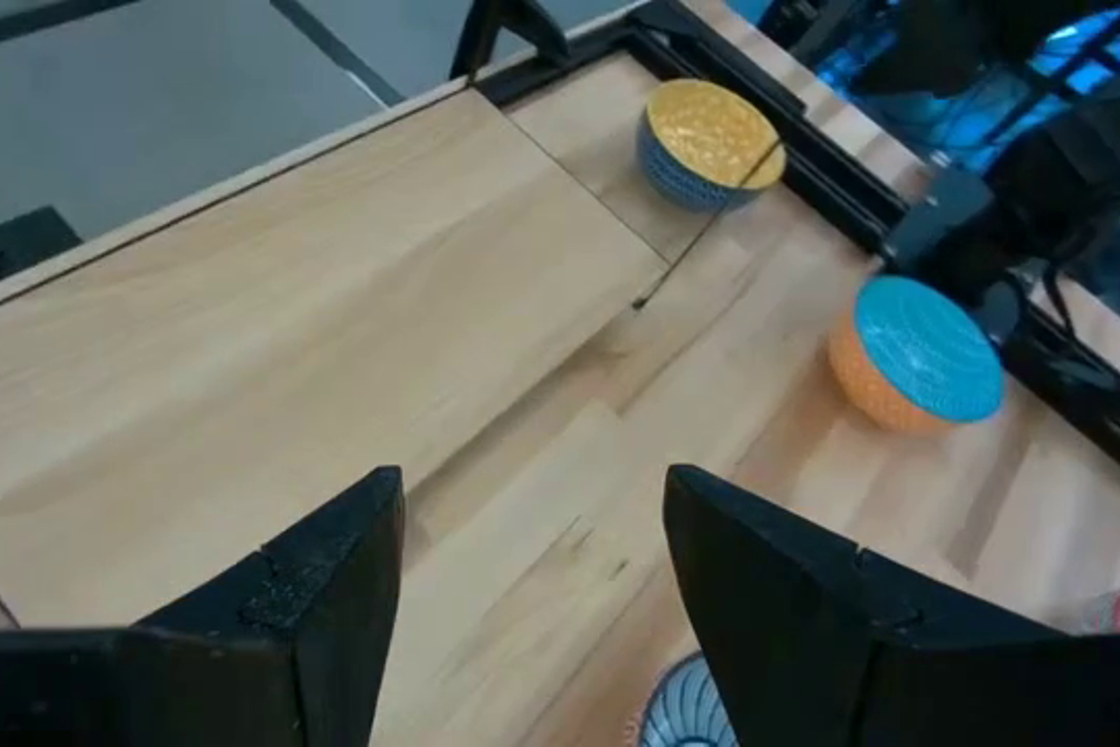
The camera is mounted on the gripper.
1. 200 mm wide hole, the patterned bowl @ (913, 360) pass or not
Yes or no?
Yes
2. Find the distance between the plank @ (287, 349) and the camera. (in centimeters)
35.7 cm from the camera.
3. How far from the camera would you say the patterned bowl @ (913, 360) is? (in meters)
The patterned bowl @ (913, 360) sits about 0.472 m away.
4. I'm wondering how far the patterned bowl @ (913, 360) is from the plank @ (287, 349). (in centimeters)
Approximately 42.6 cm.
